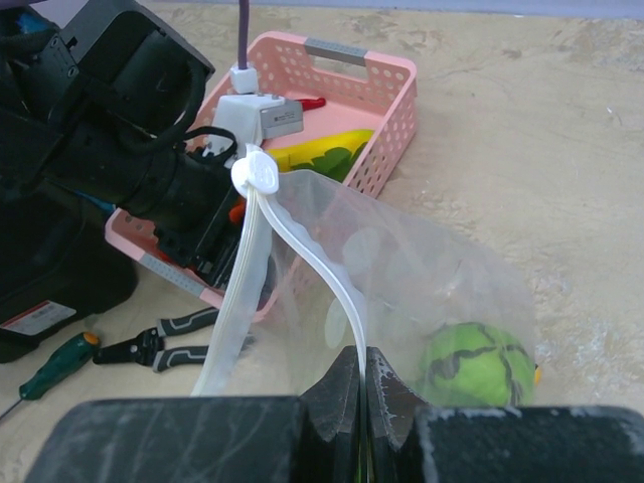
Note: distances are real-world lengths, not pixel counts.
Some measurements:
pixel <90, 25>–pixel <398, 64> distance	0.28 m
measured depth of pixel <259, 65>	0.54 m
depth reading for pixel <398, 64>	0.43 m
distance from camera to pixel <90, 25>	0.25 m
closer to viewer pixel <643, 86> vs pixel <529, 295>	pixel <529, 295>
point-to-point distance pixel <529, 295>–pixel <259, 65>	0.41 m
